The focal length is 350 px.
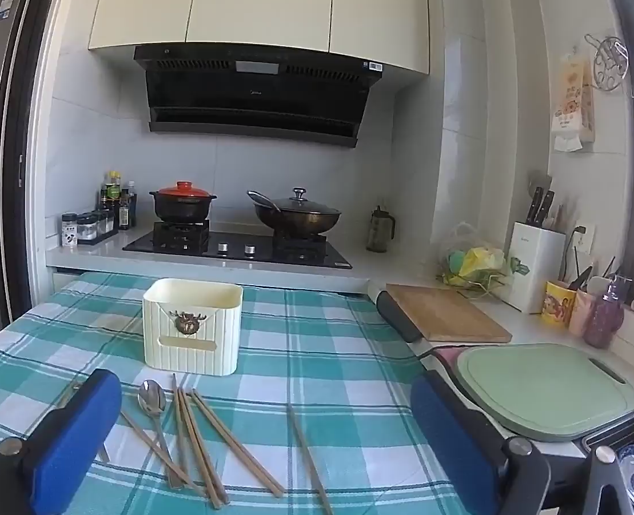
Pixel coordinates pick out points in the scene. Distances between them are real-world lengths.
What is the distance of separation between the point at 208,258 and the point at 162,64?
0.751m

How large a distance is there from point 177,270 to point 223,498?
758 millimetres

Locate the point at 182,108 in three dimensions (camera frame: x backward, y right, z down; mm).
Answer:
(-1251, -525, -610)

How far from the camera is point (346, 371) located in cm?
62.5

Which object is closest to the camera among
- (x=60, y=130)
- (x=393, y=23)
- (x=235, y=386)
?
(x=235, y=386)

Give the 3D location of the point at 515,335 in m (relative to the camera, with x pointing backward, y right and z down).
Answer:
(-0.731, 0.483, 0.178)

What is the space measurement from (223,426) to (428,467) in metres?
0.284

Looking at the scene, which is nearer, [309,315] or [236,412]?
[236,412]

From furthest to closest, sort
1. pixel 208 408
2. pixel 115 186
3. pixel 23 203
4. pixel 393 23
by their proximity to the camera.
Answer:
pixel 115 186 → pixel 393 23 → pixel 23 203 → pixel 208 408

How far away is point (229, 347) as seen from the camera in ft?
1.772

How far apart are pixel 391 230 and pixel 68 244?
4.081 ft

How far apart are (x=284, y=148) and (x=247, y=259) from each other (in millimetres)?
633

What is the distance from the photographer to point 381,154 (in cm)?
156.1

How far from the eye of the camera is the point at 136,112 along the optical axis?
1338 mm

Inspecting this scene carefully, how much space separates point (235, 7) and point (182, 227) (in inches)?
32.76

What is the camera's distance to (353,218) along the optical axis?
5.262 feet

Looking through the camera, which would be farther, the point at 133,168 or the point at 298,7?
the point at 133,168

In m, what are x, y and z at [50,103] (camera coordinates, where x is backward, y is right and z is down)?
(-0.765, -0.787, -0.487)

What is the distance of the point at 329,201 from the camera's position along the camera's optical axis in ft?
5.162

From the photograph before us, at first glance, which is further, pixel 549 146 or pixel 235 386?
pixel 549 146

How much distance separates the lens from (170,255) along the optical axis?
1016 millimetres

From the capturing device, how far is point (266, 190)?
4.993 feet

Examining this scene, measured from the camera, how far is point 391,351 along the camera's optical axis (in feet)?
2.378
